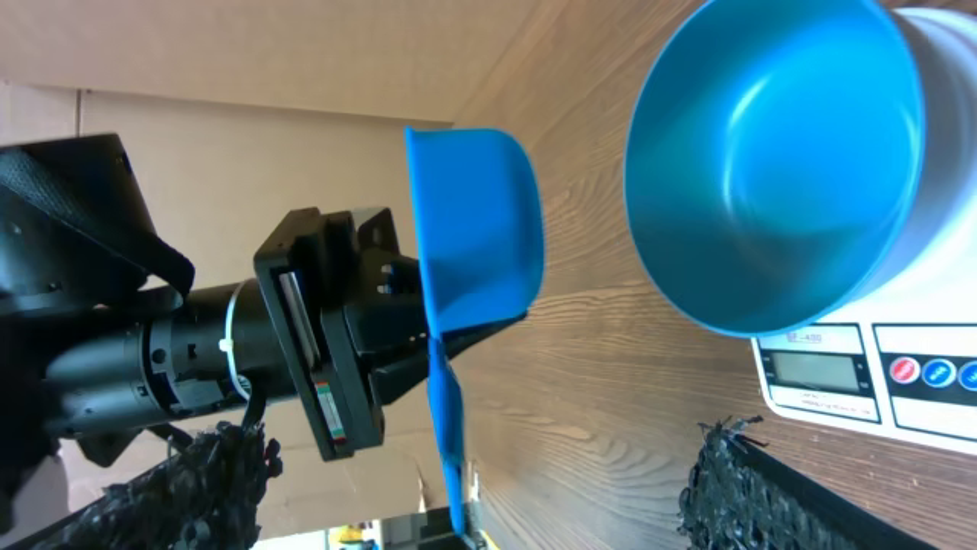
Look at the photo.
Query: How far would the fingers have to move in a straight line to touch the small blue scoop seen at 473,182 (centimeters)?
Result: roughly 10.4 cm
